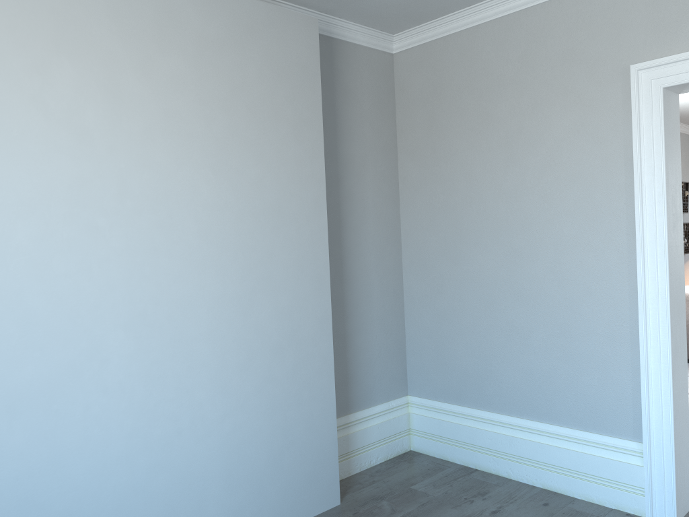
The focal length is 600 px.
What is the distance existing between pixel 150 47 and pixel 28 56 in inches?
19.4

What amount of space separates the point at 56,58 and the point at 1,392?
48.8 inches

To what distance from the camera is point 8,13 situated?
2138 millimetres

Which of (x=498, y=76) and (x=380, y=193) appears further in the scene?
(x=380, y=193)

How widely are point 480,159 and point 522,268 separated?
0.70 m

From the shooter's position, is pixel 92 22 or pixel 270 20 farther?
pixel 270 20

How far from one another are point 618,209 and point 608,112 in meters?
0.49

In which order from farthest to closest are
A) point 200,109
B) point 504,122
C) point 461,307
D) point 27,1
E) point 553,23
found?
point 461,307 > point 504,122 > point 553,23 > point 200,109 > point 27,1

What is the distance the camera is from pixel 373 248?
12.6 feet

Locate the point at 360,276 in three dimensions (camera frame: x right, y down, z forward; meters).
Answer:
(0.10, 0.14, 3.75)

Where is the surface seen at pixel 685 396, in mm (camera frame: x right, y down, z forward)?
(1693, 701, 2958)

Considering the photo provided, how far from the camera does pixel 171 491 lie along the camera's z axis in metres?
2.55

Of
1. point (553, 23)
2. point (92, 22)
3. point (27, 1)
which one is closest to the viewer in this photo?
point (27, 1)

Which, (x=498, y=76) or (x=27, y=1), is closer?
(x=27, y=1)

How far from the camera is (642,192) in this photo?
9.40 ft

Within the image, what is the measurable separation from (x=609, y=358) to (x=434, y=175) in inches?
58.8

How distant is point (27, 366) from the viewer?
217 cm

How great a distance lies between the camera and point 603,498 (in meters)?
3.07

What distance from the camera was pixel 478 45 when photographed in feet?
11.5

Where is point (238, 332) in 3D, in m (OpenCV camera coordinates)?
(-0.50, 0.36, 2.79)

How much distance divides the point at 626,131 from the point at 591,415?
1.46m

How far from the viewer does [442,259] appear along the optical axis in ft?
12.4

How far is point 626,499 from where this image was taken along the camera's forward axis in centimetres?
298
